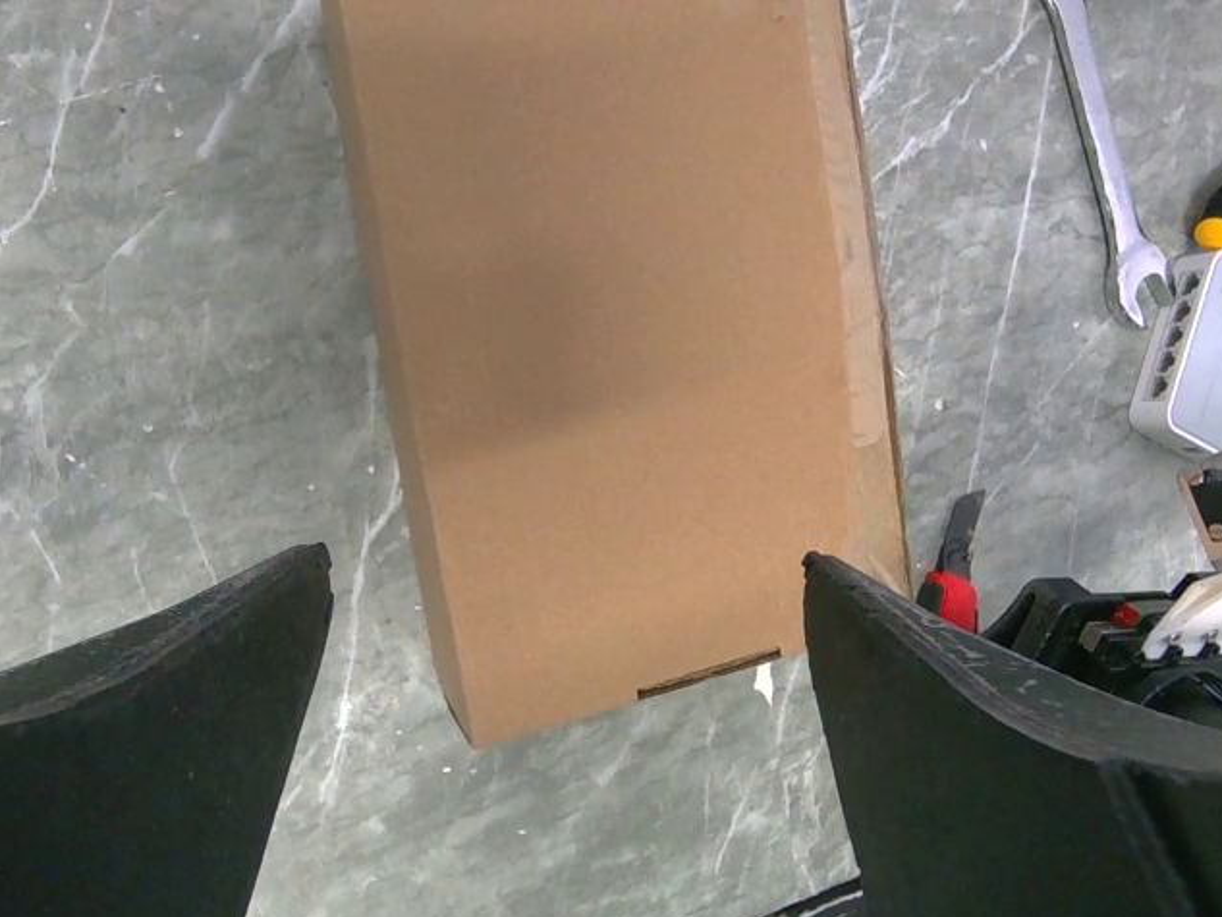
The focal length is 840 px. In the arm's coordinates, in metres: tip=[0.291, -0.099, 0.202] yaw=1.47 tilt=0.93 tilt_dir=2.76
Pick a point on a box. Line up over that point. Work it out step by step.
Box: at (603, 149)
Spot straight below the gripper: (443, 520)
Offset right in the image ≈ 0.051 m
Offset up in the image ≈ 0.125 m
Image right, in the arm's axes = (cos(yaw), sin(yaw)) = (cos(1.47), sin(1.47)) = (0.101, 0.995)
Image up, in the arm's axes = (-sin(yaw), cos(yaw)) = (-0.995, 0.101)
Move = offset right × image right + offset up × image up = 0.051 × (0.101, 0.995) + 0.125 × (-0.995, 0.101) = (-0.119, 0.063) m
Target = tip + move = (0.291, -0.099) + (-0.119, 0.063) = (0.172, -0.036) m
Length of the move = √((-0.119)² + 0.063²) = 0.135 m
Lined up before the move (within 0.02 m)? 0.135 ≥ 0.02, so no
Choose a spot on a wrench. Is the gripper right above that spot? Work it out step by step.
Wrench: at (1138, 261)
Spot straight below the gripper: (443, 520)
Offset right in the image ≈ 0.375 m
Offset up in the image ≈ 0.130 m
Image right, in the arm's axes = (cos(yaw), sin(yaw)) = (cos(1.47), sin(1.47)) = (0.101, 0.995)
Image up, in the arm's axes = (-sin(yaw), cos(yaw)) = (-0.995, 0.101)
Move = offset right × image right + offset up × image up = 0.375 × (0.101, 0.995) + 0.130 × (-0.995, 0.101) = (-0.091, 0.386) m
Target = tip + move = (0.291, -0.099) + (-0.091, 0.386) = (0.200, 0.287) m
Length of the move = √((-0.091)² + 0.386²) = 0.397 m
Lined up (within 0.02 m)? 0.397 ≥ 0.02, so no
